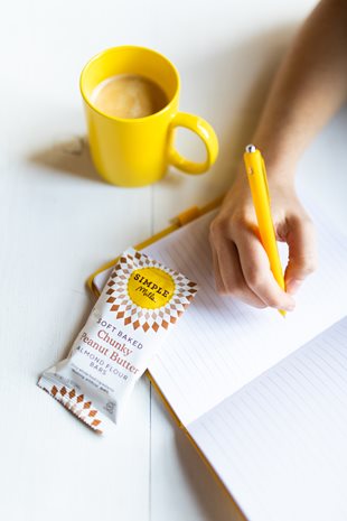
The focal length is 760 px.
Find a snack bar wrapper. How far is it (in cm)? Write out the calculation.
Location: (119, 338)
Edges: (74, 412), (163, 267)
Size in pixels = sqrt((163 - 74)**2 + (412 - 267)**2) = 170 px
Actual size ~ 12.8 cm
Depth = focal length * actual size / size in pixels = 760 * 12.8 / 170 = 57.2 cm
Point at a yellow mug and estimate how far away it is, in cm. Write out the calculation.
Location: (140, 135)
Edges: (108, 49), (162, 175)
Size in pixels = sqrt((162 - 108)**2 + (175 - 49)**2) = 137 px
Actual size ~ 10.9 cm
Depth = focal length * actual size / size in pixels = 760 * 10.9 / 137 = 60.5 cm
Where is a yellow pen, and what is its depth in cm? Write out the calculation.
Location: (263, 210)
Edges: (250, 145), (283, 315)
Size in pixels = sqrt((283 - 250)**2 + (315 - 145)**2) = 173 px
Actual size ~ 11.9 cm
Depth = focal length * actual size / size in pixels = 760 * 11.9 / 173 = 52.3 cm
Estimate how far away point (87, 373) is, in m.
0.562
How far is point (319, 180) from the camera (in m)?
0.659
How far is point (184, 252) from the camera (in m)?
0.618
